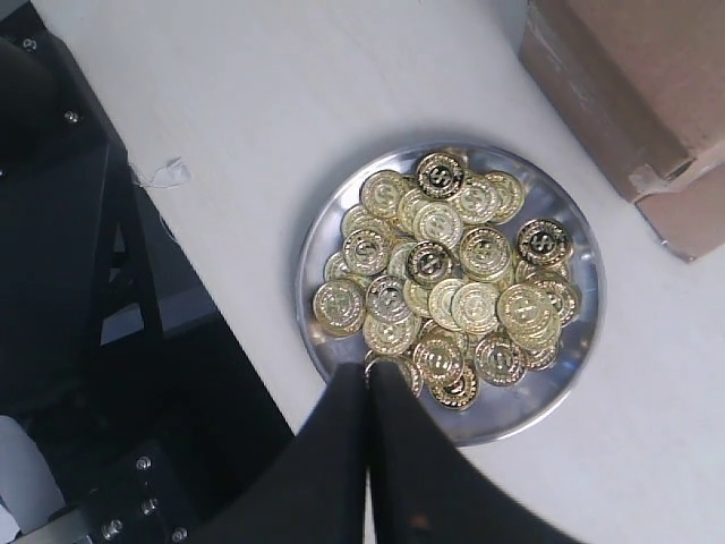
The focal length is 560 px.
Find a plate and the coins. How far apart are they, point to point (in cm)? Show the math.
Plate: pixel (547, 398), depth ≈ 35.7 cm
Coins: pixel (452, 283), depth ≈ 37.4 cm
Offset in the image plane ≈ 9.1 cm
Depth offset = 37.4 − 35.7 = 1.7 cm
Straight-line distance = √(offset in the image plane² + depth offset²) = √(9.1² + 1.7²) = 9.3 cm
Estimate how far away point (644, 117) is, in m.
0.290
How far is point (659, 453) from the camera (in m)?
0.353
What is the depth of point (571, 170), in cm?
38.5
